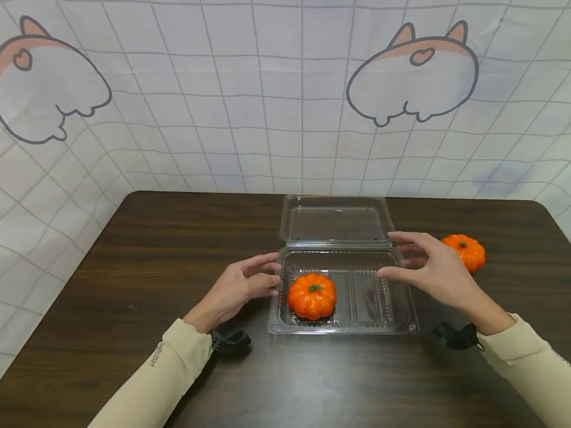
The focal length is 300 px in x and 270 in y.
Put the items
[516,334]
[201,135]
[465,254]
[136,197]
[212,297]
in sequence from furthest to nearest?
1. [136,197]
2. [201,135]
3. [465,254]
4. [212,297]
5. [516,334]

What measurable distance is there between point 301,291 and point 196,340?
6.67 inches

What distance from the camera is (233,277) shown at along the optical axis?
0.472m

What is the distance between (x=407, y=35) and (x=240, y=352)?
576 millimetres

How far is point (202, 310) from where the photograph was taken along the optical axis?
0.442 m

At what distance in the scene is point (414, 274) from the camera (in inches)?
15.32

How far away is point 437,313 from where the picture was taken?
458mm

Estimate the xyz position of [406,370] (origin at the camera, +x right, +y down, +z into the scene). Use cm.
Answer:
(18.7, 26.8, 44.1)

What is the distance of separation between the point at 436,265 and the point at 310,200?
1.143 ft

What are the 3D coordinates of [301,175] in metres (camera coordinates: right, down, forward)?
(0.036, -0.096, 0.667)

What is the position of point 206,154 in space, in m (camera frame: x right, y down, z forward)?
(-0.168, -0.140, 0.652)

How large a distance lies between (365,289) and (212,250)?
331 millimetres

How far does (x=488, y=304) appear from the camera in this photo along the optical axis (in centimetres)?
34.3

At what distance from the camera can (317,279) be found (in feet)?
1.639

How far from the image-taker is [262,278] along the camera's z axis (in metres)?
0.477

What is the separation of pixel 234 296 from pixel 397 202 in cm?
48.8

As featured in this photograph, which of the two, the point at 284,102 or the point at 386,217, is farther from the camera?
the point at 386,217

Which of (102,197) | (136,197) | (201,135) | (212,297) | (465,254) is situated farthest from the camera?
(136,197)

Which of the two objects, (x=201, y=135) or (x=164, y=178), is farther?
(x=164, y=178)

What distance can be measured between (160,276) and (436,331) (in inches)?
19.80

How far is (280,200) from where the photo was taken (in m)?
0.747

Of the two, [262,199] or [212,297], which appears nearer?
[212,297]

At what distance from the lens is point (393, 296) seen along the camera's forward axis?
1.680ft
